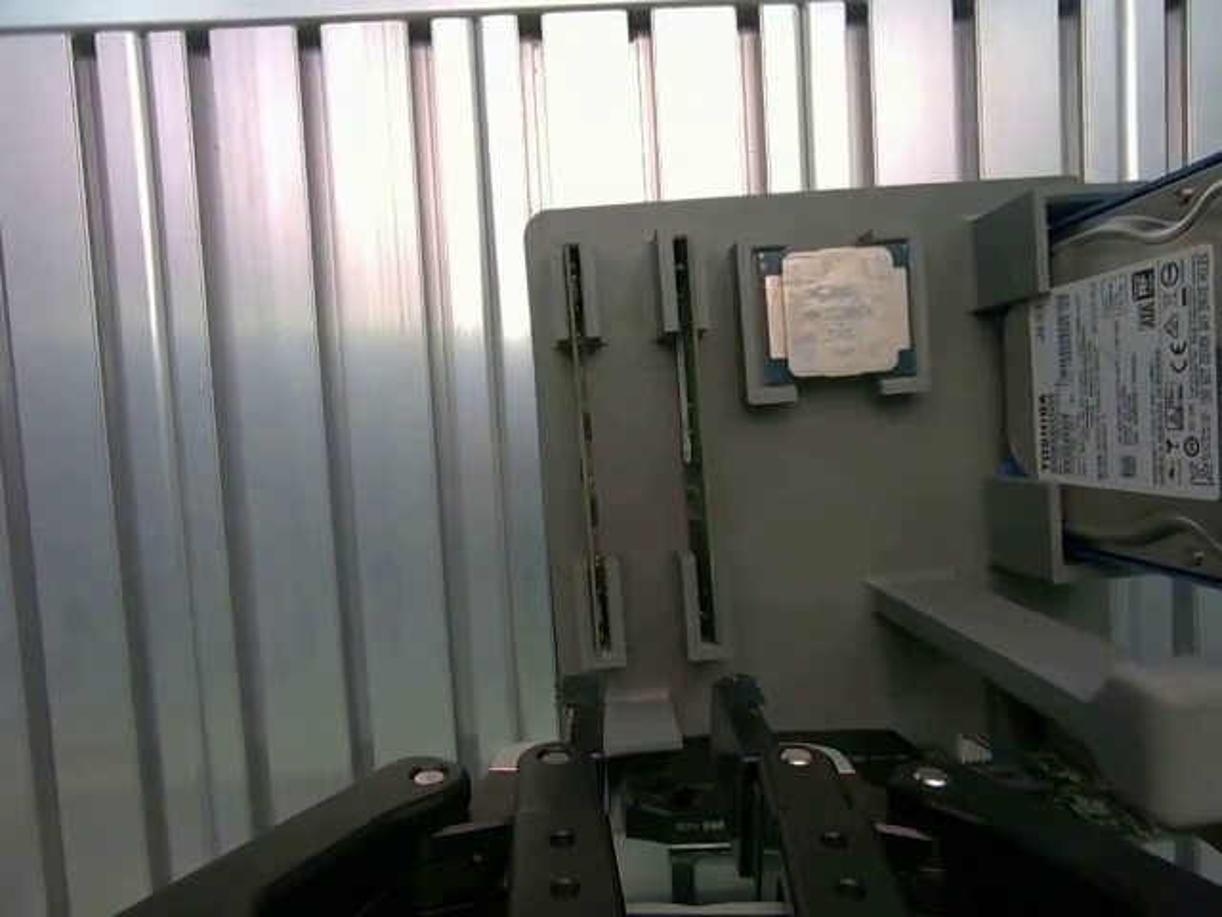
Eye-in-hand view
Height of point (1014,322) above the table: 2.2cm
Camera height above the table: 27.9cm
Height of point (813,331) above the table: 2.2cm
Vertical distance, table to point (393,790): 18.4cm
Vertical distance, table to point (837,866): 20.3cm
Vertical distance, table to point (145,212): 0.0cm
